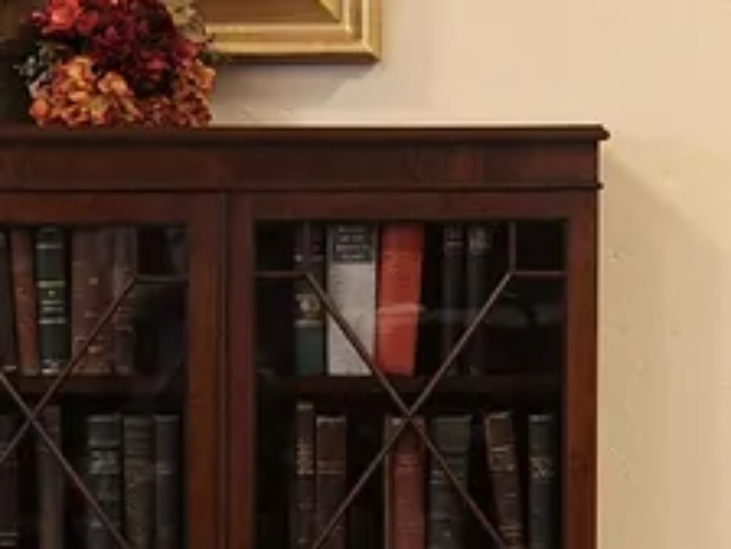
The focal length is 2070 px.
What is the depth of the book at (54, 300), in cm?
276.0
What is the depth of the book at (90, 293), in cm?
276.0
